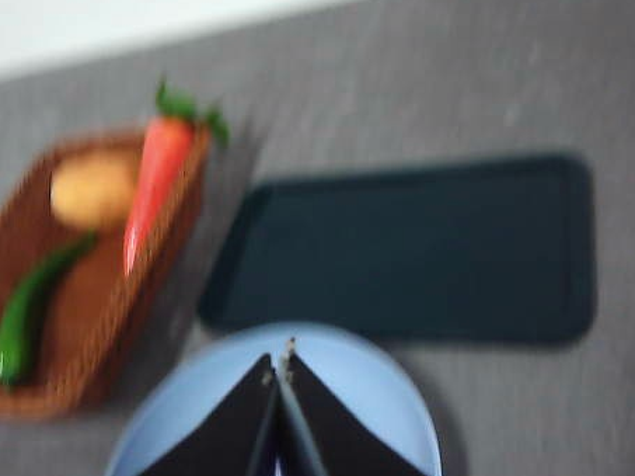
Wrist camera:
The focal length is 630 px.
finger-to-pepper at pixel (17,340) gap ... 0.413 metres.
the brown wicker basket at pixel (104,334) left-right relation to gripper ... Left.
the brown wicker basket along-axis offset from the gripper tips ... 0.254 metres.
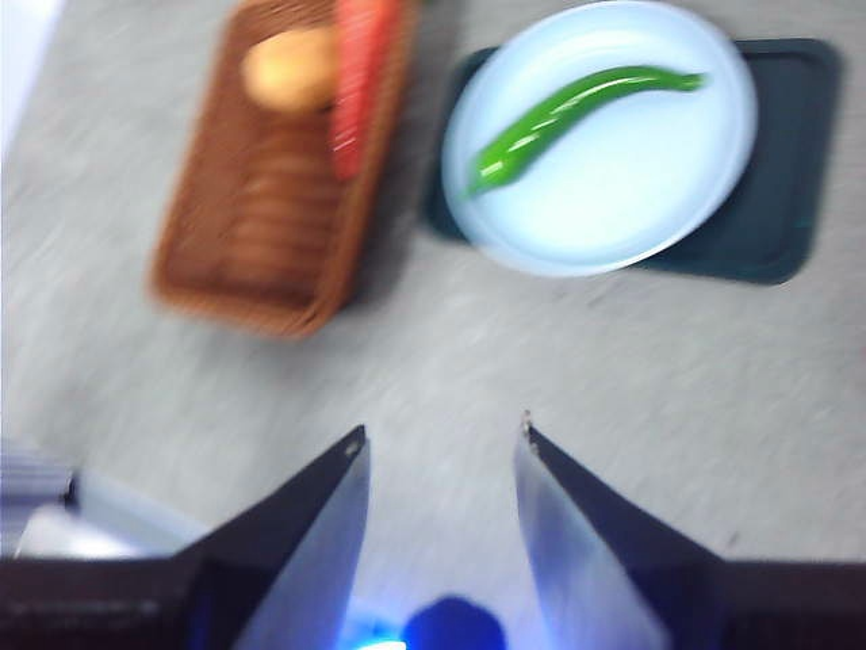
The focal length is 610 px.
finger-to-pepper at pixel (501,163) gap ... 0.328 metres.
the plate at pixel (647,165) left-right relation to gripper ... Right.
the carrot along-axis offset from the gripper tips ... 0.392 metres.
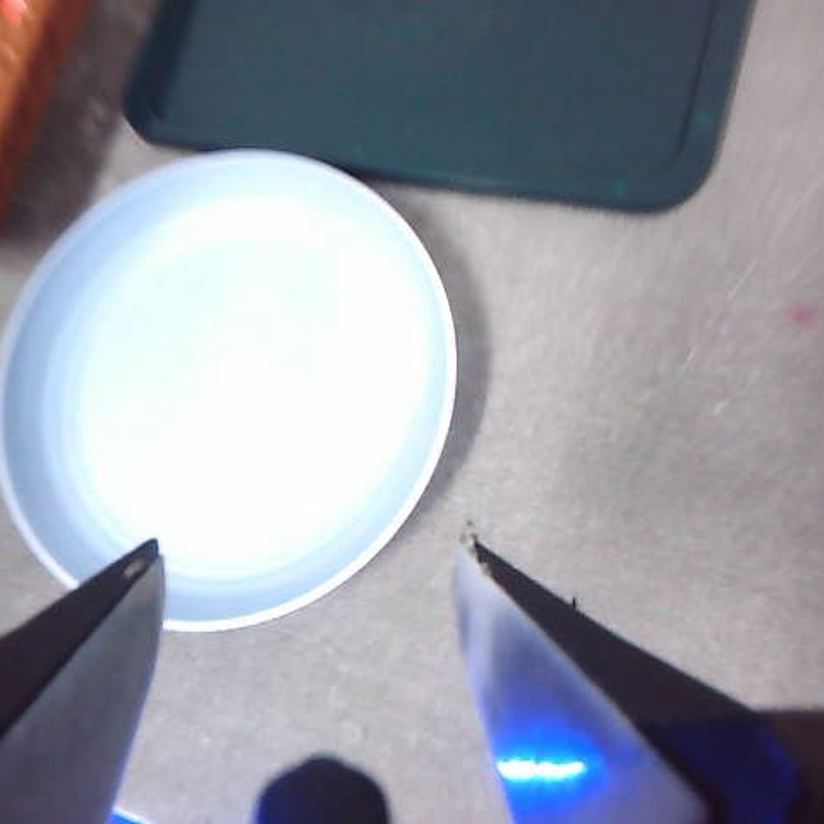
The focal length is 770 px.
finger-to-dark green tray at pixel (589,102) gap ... 0.264 metres.
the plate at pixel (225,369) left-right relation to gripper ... Left.
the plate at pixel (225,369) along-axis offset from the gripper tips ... 0.208 metres.
